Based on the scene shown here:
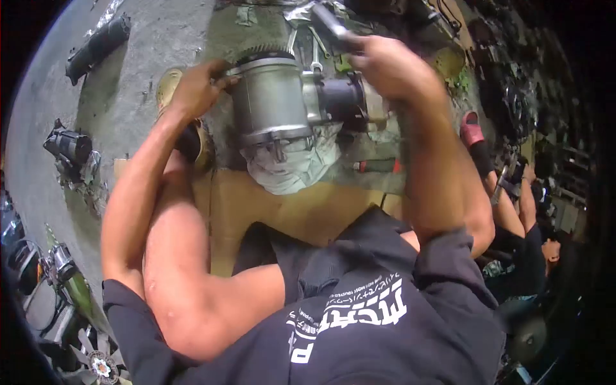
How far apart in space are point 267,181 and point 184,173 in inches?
8.36

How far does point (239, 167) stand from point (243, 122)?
17.2 centimetres

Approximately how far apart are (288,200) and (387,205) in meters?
0.290

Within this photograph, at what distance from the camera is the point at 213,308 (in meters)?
0.185

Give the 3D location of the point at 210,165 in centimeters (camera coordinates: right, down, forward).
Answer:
(-23.2, -8.3, 46.6)

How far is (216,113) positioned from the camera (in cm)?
44.0

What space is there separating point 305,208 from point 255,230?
5.84 inches

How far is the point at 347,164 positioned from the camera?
0.509m

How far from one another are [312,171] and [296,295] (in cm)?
27.1

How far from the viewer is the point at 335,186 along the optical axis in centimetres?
52.1

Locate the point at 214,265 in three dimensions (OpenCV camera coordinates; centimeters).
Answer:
(-26.5, 20.6, 53.8)

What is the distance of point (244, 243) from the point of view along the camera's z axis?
43.2 cm

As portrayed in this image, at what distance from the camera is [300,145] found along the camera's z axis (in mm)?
427

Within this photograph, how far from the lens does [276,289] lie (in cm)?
31.6

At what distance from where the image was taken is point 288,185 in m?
0.497

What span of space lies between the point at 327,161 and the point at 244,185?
8.66 inches

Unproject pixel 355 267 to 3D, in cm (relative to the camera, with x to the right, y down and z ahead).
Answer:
(9.5, 12.2, 32.3)

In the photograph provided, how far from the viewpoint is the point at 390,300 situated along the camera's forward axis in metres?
0.221
